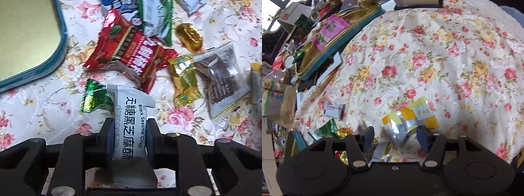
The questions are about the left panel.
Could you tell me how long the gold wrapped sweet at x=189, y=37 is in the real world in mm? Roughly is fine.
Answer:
36 mm
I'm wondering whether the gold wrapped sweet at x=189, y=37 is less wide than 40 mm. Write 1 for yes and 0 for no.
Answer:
1
